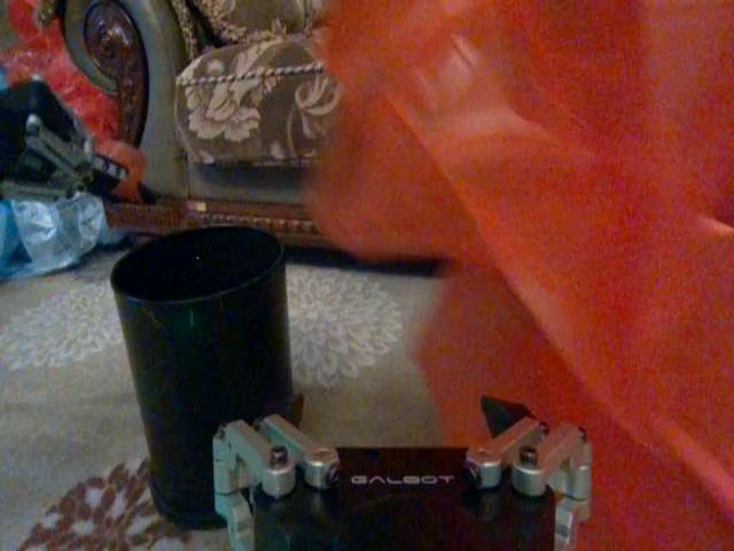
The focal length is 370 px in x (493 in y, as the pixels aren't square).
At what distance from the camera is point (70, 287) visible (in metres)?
1.02

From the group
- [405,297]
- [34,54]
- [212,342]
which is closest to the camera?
[212,342]

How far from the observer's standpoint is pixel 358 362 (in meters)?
0.80

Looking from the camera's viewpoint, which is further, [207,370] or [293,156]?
[293,156]

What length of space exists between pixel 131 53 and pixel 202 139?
10.64 inches

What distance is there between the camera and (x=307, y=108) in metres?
0.87

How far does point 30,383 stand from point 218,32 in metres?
0.73

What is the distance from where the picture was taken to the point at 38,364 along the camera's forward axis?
77.0cm

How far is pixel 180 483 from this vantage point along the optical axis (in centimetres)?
48.9

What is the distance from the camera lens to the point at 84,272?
1.08 m

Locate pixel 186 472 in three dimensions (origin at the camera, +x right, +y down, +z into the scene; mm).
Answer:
(-240, 184, 480)

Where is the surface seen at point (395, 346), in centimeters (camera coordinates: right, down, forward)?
(5.4, 10.7, 84.2)

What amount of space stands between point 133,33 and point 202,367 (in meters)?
0.85

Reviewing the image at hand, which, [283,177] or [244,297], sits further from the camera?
[283,177]

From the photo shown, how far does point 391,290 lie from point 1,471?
0.80 m

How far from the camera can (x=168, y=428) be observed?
46.5 cm

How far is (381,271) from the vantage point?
107.9 cm

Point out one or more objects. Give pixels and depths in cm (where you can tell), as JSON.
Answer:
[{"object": "bag", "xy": [551, 230]}, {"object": "bin", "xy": [205, 357], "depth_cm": 43.8}]
